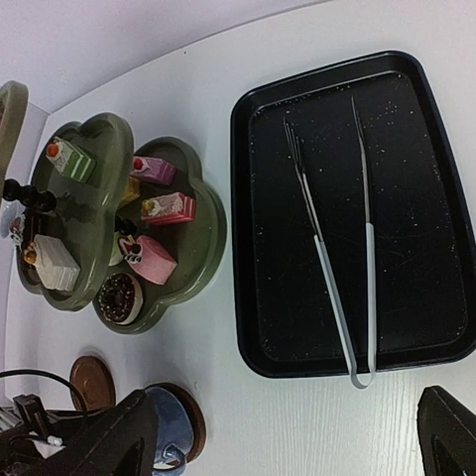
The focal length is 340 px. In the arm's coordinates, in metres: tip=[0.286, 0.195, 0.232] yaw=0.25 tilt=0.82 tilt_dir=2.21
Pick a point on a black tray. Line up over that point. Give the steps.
Black tray: at (431, 304)
Spot straight below the gripper: (374, 359)
Error right in the picture ≈ 0.052 m
Error up in the picture ≈ 0.045 m
Picture right, in the arm's axes = (cos(yaw), sin(yaw)) = (cos(0.25), sin(0.25)) = (0.969, 0.247)
Picture up, in the arm's axes = (-sin(yaw), cos(yaw)) = (-0.247, 0.969)
Move = error right * picture right + error up * picture up = 0.052 * (0.969, 0.247) + 0.045 * (-0.247, 0.969) = (0.039, 0.056) m
Target = tip + move = (0.286, 0.195) + (0.039, 0.056) = (0.325, 0.251) m
Distance to move = sqrt(0.039^2 + 0.056^2) = 0.068 m
Already lined up (within 0.02 m)? 0.068 >= 0.02, so no
